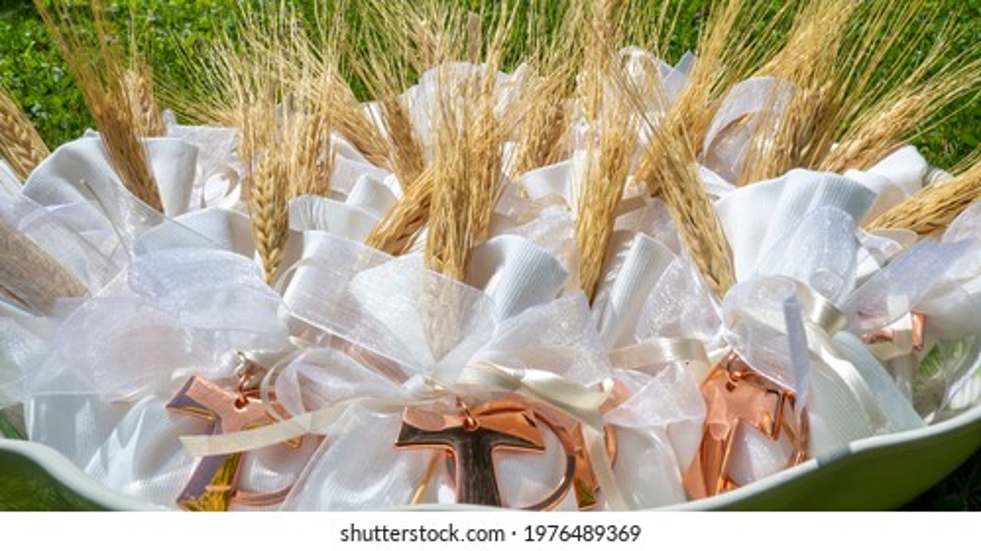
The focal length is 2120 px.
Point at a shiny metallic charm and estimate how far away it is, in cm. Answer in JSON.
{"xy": [502, 435], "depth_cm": 68.7}
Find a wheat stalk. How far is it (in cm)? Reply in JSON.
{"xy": [403, 219], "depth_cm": 74.1}
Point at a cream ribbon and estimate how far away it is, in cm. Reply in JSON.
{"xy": [480, 376], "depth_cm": 68.4}
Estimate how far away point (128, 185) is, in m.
0.763
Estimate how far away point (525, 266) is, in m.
0.703
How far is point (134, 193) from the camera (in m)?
0.763
